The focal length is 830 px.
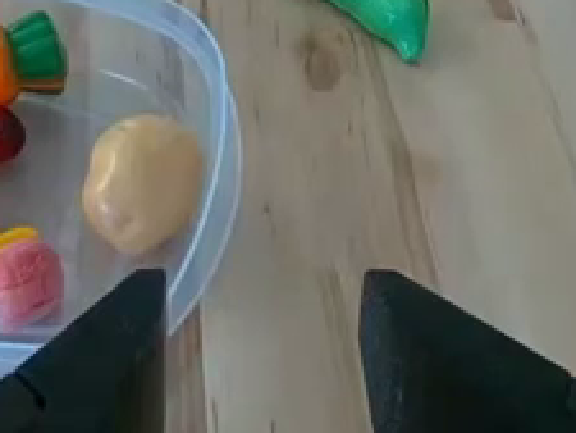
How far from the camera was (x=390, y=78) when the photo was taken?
1.336 ft

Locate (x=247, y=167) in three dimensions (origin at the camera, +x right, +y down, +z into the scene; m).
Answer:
(-0.019, -0.021, 0.361)

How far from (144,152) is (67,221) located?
4.8 centimetres

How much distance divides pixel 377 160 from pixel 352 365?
0.101 m

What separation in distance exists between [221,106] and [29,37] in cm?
9.1

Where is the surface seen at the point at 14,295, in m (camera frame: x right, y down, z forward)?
(-0.094, 0.027, 0.277)

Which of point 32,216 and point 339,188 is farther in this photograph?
point 339,188

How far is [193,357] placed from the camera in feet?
1.015

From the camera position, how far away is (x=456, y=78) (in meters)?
0.417

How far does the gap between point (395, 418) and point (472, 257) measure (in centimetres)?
27.3

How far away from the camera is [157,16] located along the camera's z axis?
1.287 feet

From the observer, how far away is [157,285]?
98mm

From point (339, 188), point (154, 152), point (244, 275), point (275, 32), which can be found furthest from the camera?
point (275, 32)

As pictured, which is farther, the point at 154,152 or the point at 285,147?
the point at 285,147

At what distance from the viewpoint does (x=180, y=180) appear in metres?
0.308

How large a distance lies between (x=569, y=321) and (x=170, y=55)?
208 millimetres

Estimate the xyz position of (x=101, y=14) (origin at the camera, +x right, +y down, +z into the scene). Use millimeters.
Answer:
(-90, -97, 387)

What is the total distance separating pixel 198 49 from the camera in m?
0.386

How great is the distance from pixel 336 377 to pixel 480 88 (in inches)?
6.90

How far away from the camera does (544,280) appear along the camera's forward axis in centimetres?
36.2

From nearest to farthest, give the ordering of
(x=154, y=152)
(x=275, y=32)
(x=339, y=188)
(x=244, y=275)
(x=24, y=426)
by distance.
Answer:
(x=24, y=426) < (x=154, y=152) < (x=244, y=275) < (x=339, y=188) < (x=275, y=32)

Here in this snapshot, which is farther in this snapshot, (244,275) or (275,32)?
(275,32)

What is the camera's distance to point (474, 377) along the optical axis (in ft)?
0.256
